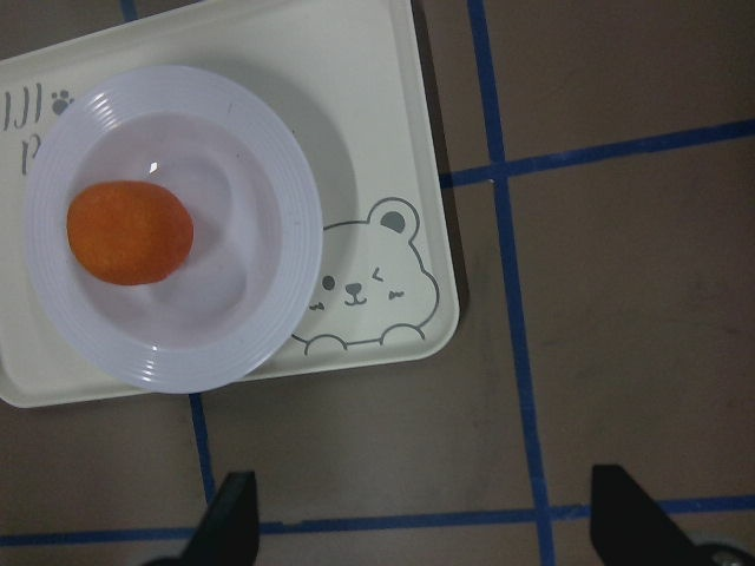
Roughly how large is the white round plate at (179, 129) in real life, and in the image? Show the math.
Real span: about 22.5 cm
Opposite edges: (173, 66), (173, 392)
Span in the image = 392 - 66 = 326 px
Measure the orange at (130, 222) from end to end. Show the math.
Real span: about 6.6 cm
Opposite edges: (130, 181), (130, 284)
Span in the image = 284 - 181 = 103 px
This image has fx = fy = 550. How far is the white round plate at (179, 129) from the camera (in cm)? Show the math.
Depth = focal length * real span / span in the image = 550 * 22.5 / 326 = 38.0 cm
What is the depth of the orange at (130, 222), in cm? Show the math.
Depth = focal length * real span / span in the image = 550 * 6.6 / 103 = 35.2 cm
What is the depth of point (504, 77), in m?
0.355
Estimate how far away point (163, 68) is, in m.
0.361
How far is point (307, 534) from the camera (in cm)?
41.2
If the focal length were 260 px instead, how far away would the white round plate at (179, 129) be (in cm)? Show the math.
Depth = focal length * real span / span in the image = 260 * 22.5 / 326 = 17.9 cm
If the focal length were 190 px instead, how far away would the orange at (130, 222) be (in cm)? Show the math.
Depth = focal length * real span / span in the image = 190 * 6.6 / 103 = 12.2 cm
